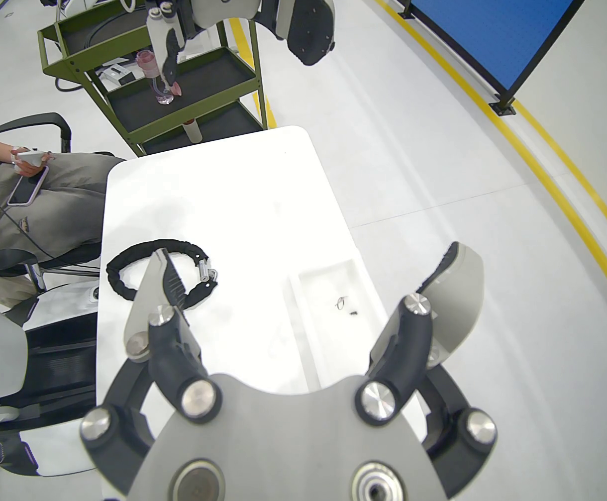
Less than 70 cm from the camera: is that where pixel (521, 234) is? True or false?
false

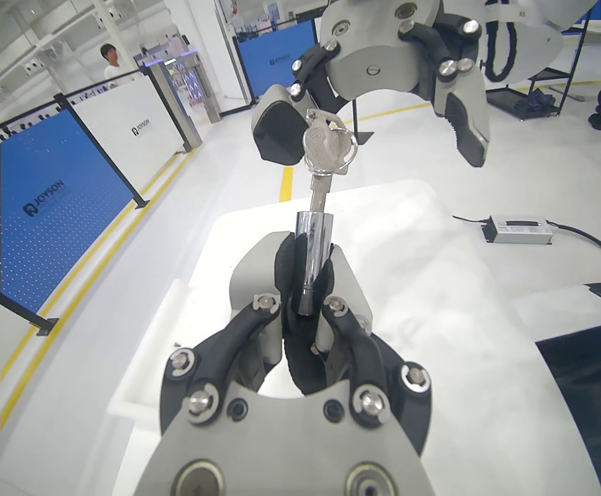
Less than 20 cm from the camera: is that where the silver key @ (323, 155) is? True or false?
true

